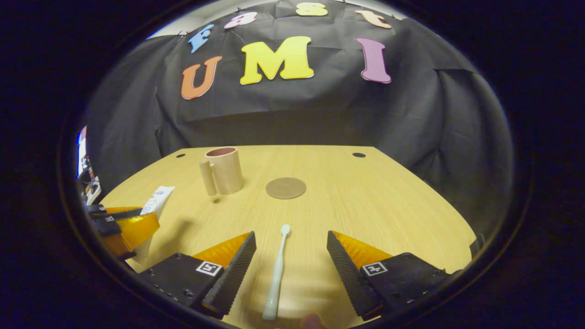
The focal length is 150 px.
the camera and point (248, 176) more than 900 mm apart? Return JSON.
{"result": false}
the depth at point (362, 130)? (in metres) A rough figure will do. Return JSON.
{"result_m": 0.59}
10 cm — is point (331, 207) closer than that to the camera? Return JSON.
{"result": false}
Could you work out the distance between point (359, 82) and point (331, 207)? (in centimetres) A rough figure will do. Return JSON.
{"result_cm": 60}
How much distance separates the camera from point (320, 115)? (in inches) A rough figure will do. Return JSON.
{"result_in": 23}
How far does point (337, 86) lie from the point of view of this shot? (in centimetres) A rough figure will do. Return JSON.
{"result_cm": 51}
